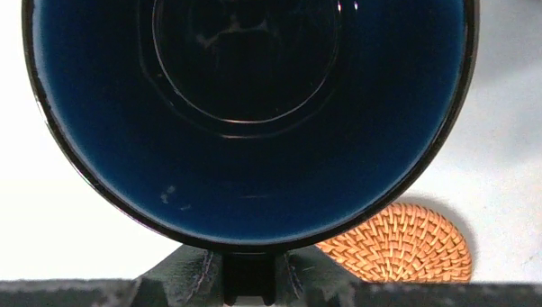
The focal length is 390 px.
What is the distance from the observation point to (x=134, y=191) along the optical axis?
0.089 meters

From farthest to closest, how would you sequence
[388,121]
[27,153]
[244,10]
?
[27,153] > [244,10] > [388,121]

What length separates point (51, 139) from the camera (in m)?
0.172

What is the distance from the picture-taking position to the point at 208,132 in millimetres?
132

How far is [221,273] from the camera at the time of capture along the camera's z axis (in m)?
0.090

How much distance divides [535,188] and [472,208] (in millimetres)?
33

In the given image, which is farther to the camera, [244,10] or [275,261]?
[244,10]

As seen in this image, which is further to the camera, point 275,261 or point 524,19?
point 524,19

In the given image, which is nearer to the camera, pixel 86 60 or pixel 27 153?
pixel 86 60

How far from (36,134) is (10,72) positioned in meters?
0.028

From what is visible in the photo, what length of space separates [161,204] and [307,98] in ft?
0.234

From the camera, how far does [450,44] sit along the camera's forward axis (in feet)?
0.287

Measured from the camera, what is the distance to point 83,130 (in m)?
0.087

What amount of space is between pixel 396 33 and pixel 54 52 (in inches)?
3.37

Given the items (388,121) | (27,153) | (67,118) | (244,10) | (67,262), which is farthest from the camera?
(67,262)

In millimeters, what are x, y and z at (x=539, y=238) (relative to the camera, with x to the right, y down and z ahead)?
(148, 47, 217)

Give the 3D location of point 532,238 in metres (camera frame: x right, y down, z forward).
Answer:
(0.143, 0.047, 0.217)

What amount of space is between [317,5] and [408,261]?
0.144m

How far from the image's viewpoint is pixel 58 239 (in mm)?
189

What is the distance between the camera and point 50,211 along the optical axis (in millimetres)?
183

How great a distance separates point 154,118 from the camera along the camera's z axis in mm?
119

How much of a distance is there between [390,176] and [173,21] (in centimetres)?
9.2

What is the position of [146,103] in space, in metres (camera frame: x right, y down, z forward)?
(-0.039, -0.016, 0.121)
